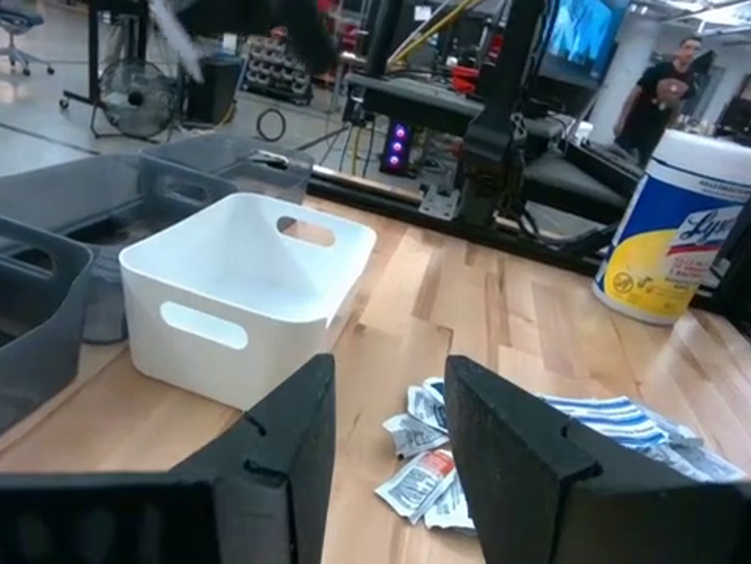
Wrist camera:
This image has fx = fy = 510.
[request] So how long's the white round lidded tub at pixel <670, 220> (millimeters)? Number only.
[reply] 206
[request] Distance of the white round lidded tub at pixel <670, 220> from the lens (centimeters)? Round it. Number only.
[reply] 55
